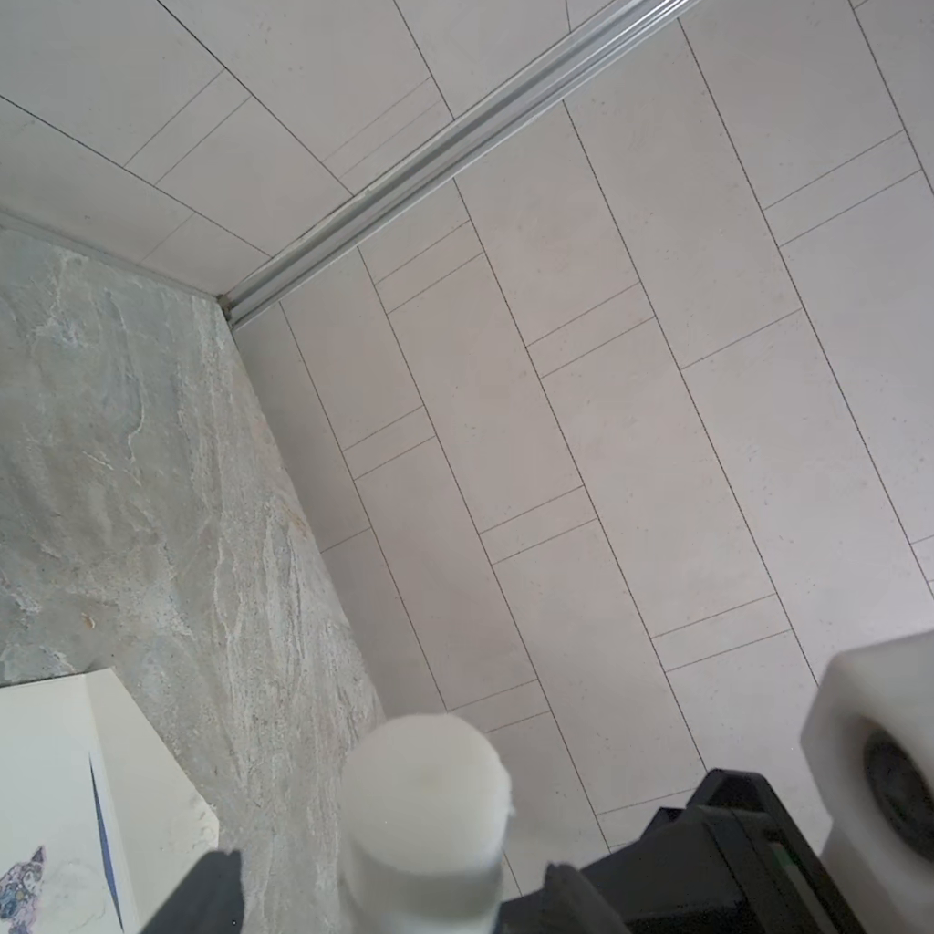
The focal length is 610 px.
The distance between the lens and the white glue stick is 82 millimetres.
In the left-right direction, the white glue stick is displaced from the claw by 5 millimetres right.
